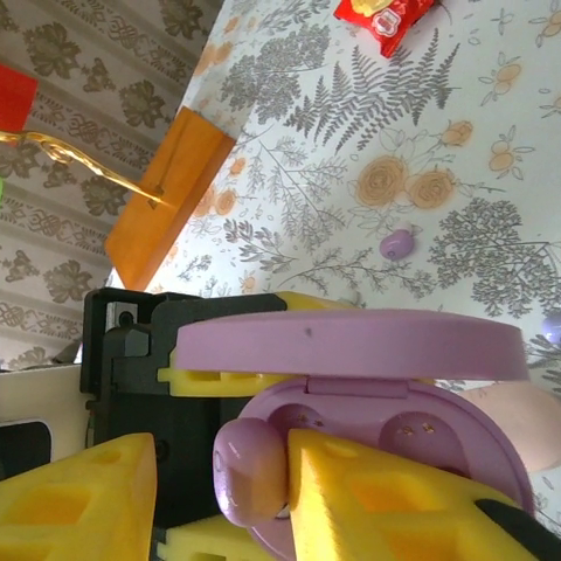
In image space from the wrist cam, does the gripper go up or down toward the pink case at column 360, row 357? Reply in plain English.
=> The answer is up.
The lilac earbud at column 249, row 447 is the target. How far do I shift sideways and vertically to align (millimeters)? Reply in plain English.
=> Just 5 mm right and 3 mm up.
